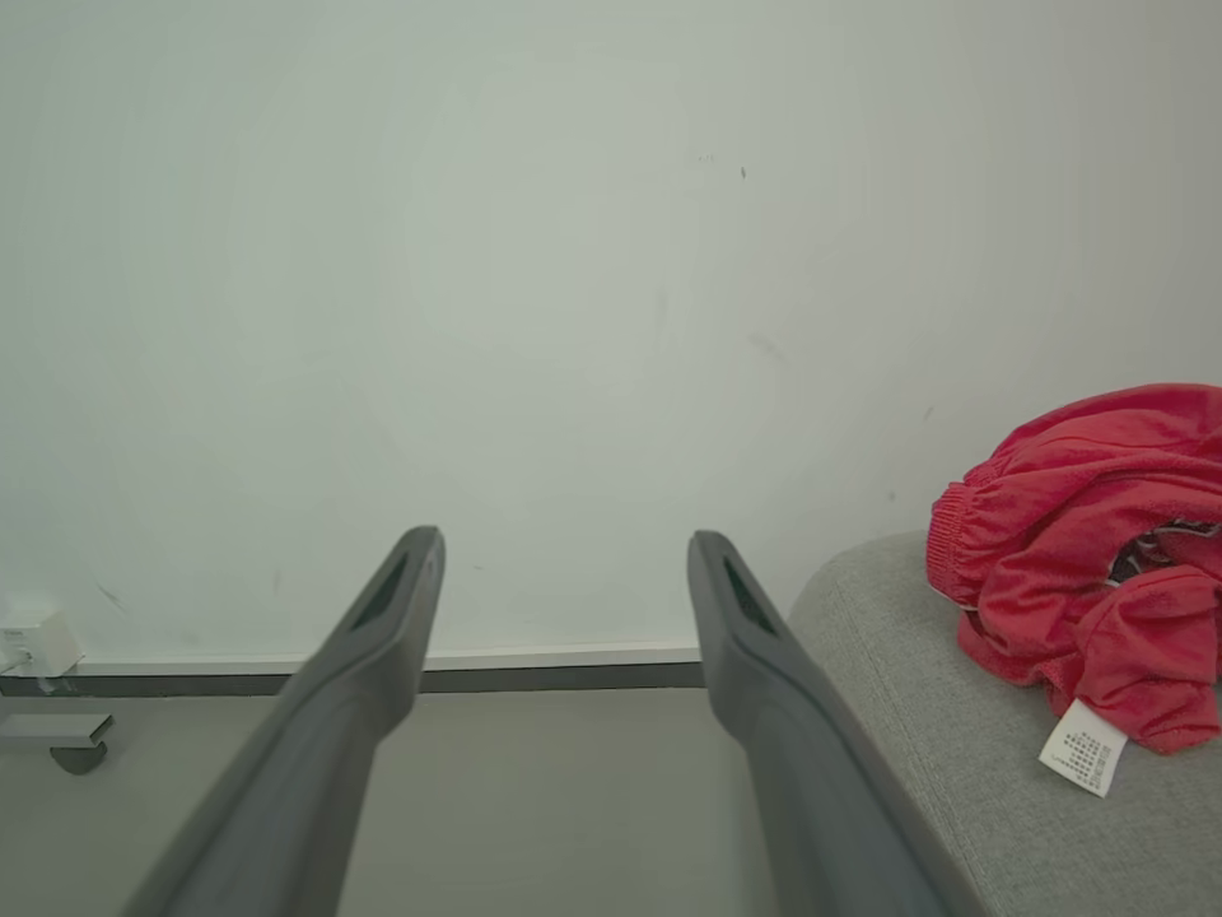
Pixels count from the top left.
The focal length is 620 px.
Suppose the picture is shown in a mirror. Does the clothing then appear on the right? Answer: No.
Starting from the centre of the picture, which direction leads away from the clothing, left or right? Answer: Left.
